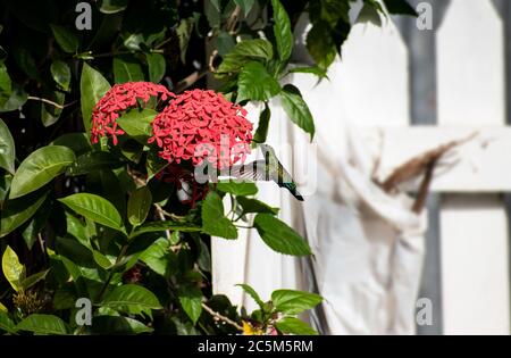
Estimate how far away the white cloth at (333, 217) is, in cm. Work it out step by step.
Opposite edges: (333, 67), (333, 335)
Real span ≈ 32.9 cm
Apparent span = 335 − 67 = 268 px
Focal length ≈ 2190 px
Distance = focal length × real span ÷ apparent span = 2190 × 32.9 ÷ 268 = 268.8 cm
